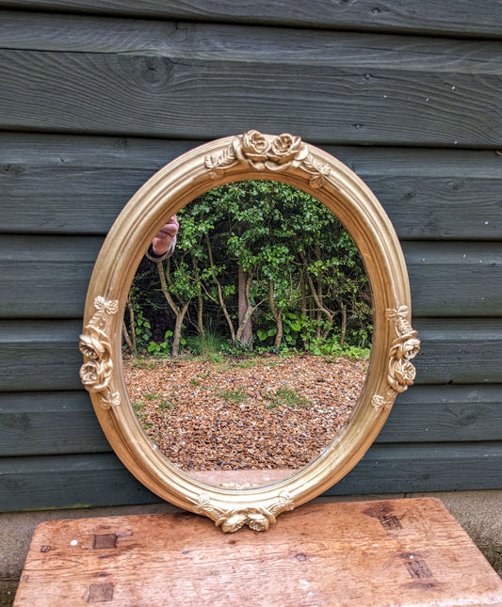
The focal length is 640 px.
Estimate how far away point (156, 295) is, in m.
0.895
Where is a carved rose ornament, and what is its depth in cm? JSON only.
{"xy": [99, 354], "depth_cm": 88.4}
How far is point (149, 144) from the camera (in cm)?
91.1
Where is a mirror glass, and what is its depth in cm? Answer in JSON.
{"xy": [247, 335], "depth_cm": 90.2}
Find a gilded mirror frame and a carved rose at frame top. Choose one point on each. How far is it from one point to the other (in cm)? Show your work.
Gilded mirror frame: pixel (122, 272), depth ≈ 88.3 cm
Carved rose at frame top: pixel (268, 156), depth ≈ 88.1 cm
Gap in the image plane ≈ 25.6 cm
Depth gap = 88.3 − 88.1 = 0.2 cm
Total distance = √(gap in the image plane² + depth gap²) = √(25.6² + 0.2²) = 25.6 cm
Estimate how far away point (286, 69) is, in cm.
90.3
